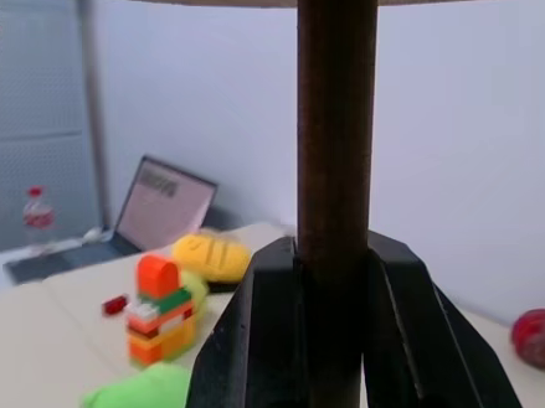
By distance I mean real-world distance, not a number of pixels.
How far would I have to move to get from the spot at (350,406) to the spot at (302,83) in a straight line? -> 5.8 centimetres
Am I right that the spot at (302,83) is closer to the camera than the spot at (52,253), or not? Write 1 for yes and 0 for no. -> 1
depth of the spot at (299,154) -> 8.2 centimetres
